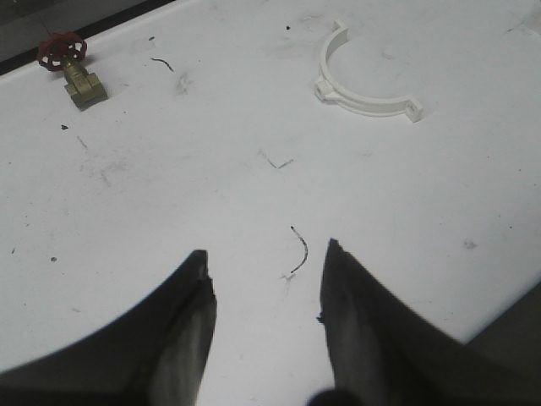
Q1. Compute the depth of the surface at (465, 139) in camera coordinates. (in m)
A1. 0.403 m

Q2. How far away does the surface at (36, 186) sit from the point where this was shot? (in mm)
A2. 395 mm

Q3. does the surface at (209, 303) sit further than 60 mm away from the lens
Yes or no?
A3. Yes

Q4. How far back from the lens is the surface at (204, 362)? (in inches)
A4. 4.2 in

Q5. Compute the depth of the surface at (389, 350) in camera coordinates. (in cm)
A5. 7.4 cm

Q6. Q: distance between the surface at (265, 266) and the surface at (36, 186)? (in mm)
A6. 232 mm

